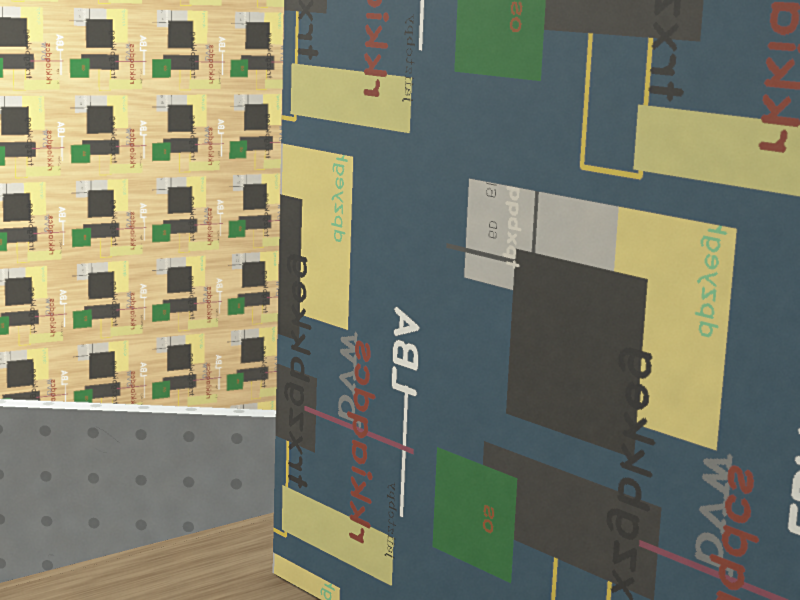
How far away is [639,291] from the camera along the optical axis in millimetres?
303

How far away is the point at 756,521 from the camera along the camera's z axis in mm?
288

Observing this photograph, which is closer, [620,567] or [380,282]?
[620,567]

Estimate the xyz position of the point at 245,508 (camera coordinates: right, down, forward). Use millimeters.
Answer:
(-135, 182, 1264)

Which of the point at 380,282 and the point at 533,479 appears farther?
the point at 380,282

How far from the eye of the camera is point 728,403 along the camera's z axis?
0.289 m

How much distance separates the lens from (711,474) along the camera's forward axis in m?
0.295

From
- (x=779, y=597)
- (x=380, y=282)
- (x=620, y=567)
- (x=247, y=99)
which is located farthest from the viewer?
(x=247, y=99)

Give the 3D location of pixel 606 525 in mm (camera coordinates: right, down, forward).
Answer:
(45, 50, 318)

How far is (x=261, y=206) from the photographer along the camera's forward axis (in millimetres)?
2925

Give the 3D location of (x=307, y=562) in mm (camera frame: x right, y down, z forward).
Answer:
(-26, 74, 406)

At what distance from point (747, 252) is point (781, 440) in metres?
0.037

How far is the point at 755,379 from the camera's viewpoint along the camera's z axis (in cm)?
28.4

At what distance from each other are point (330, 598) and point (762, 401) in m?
0.160

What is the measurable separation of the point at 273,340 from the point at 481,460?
2672 mm

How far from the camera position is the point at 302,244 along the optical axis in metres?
0.390

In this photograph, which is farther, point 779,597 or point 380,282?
point 380,282

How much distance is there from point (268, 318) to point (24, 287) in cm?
51.4

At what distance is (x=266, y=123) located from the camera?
2891 mm

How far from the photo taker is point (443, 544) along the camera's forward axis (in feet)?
1.183

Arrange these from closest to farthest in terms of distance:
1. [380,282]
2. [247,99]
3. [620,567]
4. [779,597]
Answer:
[779,597] → [620,567] → [380,282] → [247,99]

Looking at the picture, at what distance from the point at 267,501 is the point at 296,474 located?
2.859 feet

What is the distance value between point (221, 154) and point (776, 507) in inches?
103.56
